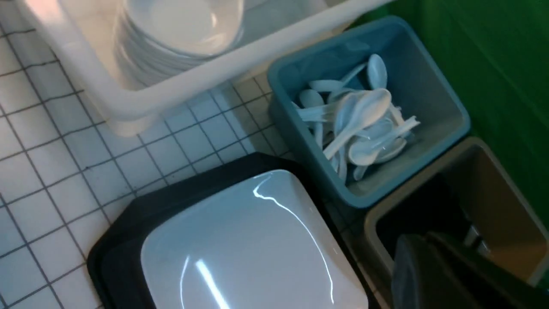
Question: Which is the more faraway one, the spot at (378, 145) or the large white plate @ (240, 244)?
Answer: The spot at (378, 145)

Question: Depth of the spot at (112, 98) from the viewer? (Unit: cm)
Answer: About 34.5 cm

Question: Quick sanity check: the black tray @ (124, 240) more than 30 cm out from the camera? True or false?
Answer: True

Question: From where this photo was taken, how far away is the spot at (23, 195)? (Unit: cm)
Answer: About 41.6 cm

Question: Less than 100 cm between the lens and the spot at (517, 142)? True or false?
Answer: True

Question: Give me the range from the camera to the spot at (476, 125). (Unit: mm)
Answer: About 631 mm

